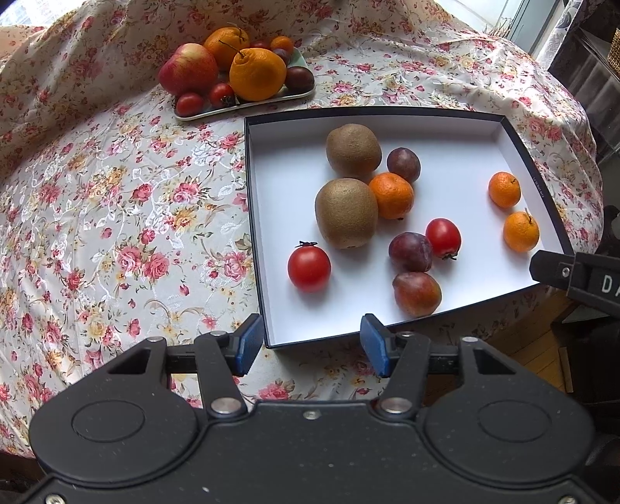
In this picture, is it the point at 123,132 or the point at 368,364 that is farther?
the point at 123,132

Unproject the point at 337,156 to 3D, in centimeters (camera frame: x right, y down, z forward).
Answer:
(2.2, -8.6, 24.9)

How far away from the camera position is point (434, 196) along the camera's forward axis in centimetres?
27.5

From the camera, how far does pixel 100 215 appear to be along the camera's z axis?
255 mm

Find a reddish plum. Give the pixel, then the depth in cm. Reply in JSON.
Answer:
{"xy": [417, 293], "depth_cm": 21.0}

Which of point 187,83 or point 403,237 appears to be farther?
point 187,83

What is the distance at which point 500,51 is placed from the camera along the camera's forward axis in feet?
1.212

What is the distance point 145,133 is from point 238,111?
126 mm

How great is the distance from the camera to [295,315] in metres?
0.228

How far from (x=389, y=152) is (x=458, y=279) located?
150 millimetres

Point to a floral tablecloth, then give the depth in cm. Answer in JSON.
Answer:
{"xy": [116, 217], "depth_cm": 25.5}

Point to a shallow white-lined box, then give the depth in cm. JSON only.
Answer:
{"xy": [515, 144], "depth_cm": 27.8}

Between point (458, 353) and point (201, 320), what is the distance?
19.9 centimetres

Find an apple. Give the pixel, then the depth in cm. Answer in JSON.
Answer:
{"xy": [188, 69], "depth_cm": 26.8}

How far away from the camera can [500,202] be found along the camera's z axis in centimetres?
26.5

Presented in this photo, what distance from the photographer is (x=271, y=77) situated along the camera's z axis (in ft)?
0.922

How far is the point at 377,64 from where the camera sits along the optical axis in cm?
37.0

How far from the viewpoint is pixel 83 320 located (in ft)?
0.693

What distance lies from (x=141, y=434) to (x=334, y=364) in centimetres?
18.7

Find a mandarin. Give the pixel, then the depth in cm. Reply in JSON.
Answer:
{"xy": [391, 195], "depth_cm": 23.7}

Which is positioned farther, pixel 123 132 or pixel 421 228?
pixel 123 132

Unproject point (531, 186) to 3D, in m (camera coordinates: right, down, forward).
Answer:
(0.263, -0.079, 0.269)

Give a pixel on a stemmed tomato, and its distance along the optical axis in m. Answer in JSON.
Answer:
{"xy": [309, 268], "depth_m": 0.216}
